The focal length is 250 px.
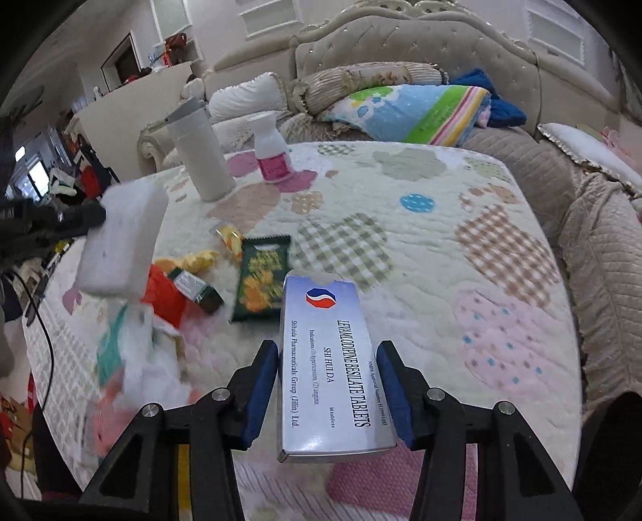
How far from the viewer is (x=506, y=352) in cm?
14.7

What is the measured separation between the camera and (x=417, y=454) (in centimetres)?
12.1

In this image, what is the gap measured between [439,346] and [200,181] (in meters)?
0.386

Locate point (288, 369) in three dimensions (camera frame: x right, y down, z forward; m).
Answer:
(-0.015, 0.036, 0.101)

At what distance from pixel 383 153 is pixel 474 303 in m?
0.302

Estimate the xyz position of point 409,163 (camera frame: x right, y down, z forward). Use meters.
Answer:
(0.134, -0.188, 0.333)

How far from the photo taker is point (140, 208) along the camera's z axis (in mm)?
128

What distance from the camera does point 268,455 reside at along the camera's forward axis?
0.443 feet

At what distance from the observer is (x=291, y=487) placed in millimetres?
119

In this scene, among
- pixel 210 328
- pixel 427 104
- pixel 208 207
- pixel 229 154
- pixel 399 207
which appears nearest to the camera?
pixel 210 328

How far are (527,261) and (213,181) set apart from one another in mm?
433

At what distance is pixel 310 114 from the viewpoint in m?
0.803

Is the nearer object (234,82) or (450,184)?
(450,184)

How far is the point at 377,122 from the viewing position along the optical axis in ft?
2.336

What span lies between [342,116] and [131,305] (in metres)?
0.907

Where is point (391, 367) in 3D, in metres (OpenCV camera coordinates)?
(0.028, 0.034, 0.095)

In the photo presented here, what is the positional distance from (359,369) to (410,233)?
6.86 inches

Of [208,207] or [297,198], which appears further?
[208,207]

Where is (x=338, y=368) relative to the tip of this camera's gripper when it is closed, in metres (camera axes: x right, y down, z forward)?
(0.006, 0.001, -0.023)

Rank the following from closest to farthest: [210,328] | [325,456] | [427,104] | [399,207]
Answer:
[325,456] → [210,328] → [399,207] → [427,104]

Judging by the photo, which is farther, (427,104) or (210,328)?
(427,104)

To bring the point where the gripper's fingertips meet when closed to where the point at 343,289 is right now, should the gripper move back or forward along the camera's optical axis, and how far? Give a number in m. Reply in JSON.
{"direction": "forward", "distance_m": 0.021}

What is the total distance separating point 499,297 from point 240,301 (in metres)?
0.224

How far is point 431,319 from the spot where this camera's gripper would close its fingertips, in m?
0.097

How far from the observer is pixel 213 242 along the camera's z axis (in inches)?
11.22

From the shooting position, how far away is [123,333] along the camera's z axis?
12.4cm

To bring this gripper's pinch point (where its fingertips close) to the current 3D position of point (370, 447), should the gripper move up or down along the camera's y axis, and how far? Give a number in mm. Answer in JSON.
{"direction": "down", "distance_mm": 24}
